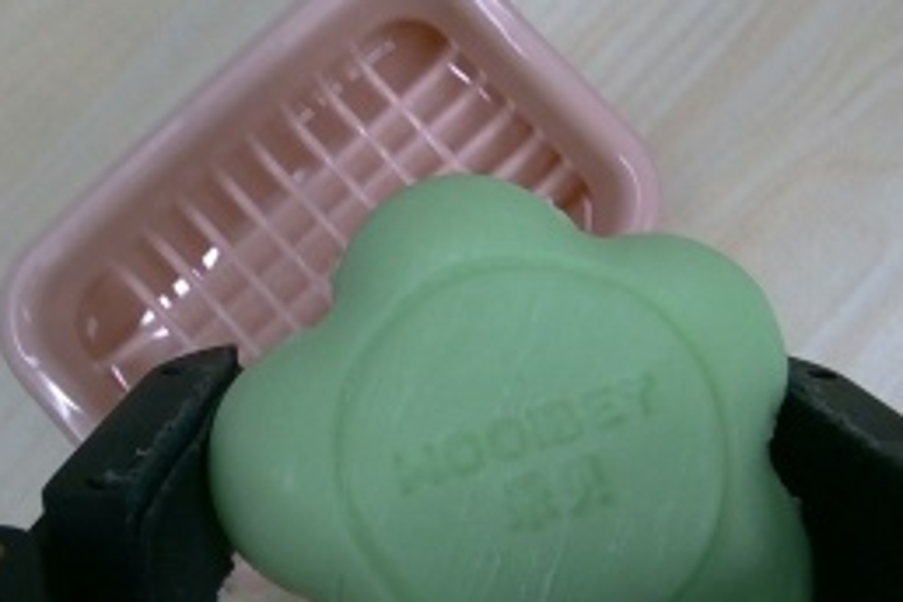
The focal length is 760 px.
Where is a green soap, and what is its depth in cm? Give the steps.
Position in the image: (495, 477)
Opposite edges: (219, 502), (765, 441)
Size in pixels = √((765 - 219)² + (502 - 441)²) = 549 px
Actual size ≈ 5.6 cm
Distance = focal length × actual size / size in pixels = 760 × 5.6 / 549 = 7.8 cm
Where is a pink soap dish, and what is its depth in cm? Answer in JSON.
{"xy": [400, 85], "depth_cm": 17.6}
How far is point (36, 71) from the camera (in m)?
0.19
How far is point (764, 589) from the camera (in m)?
0.07
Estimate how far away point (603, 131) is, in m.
0.15
